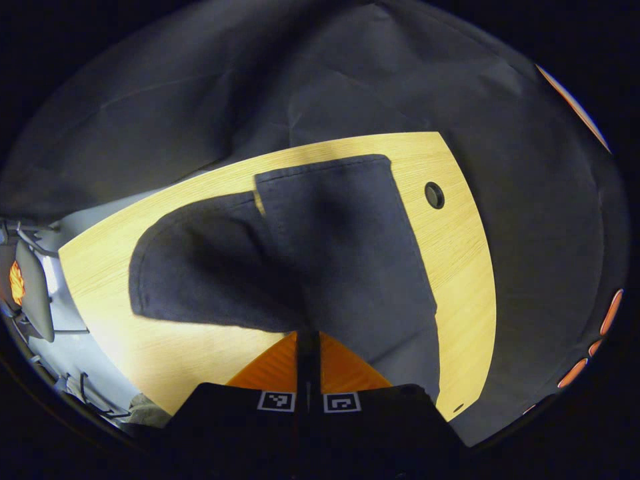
Q1. Is point (411, 241) less than 0.4 m from the camera? Return a boolean.
A1. true

Q2. Is point (199, 366) less than 0.1 m from the camera? Return a boolean.
A2. false

Q3. Is point (324, 369) less than 0.2 m from the camera? Return a boolean.
A3. true

Q4. Is point (275, 388) less than 0.11 m from the camera? Return a boolean.
A4. true

Q5. Is point (403, 307) less than 0.2 m from the camera? Return a boolean.
A5. false

Q6. Is point (251, 205) less than 0.4 m from the camera? Return a boolean.
A6. true

Q7. Find the distance between point (411, 241) and point (199, 366). Answer in meters.
A7. 0.388 m

Q8. Any idea how far point (275, 388) is from point (324, 369) (meters)?
A8. 0.029 m

